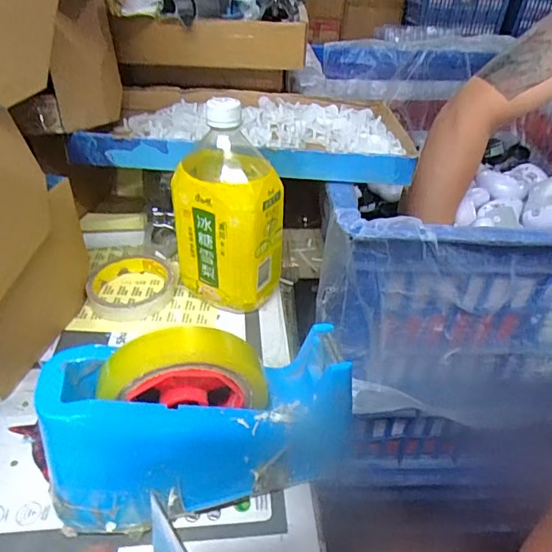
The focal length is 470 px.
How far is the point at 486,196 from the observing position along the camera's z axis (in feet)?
2.348

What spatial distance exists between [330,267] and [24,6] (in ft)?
1.114

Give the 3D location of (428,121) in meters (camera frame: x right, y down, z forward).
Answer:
(0.388, -0.393, 1.204)

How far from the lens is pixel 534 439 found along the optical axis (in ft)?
2.192

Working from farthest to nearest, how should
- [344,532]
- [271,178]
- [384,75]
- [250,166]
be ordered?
[384,75] > [344,532] > [250,166] > [271,178]

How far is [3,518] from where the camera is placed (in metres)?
0.315

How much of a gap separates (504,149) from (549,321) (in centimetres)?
79.7

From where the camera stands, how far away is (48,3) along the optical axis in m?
0.379

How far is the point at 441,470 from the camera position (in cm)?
69.8

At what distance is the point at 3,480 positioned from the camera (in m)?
0.335

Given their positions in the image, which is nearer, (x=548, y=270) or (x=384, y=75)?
(x=548, y=270)

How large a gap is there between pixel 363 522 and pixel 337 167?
21.36 inches

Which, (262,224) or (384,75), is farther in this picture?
(384,75)

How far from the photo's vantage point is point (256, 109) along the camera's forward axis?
0.621m

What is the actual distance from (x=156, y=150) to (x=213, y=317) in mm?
179

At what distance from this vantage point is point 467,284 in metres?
0.475

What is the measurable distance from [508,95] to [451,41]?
0.596 m

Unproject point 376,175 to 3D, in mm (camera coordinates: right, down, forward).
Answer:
(106, -107, 502)

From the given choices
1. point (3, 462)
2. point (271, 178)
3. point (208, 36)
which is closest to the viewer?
point (3, 462)

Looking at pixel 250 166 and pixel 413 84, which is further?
pixel 413 84

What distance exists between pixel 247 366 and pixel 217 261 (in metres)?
0.173

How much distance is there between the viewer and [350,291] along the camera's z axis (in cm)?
48.4

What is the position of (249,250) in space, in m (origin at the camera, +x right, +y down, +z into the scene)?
(-0.024, -0.024, 0.433)
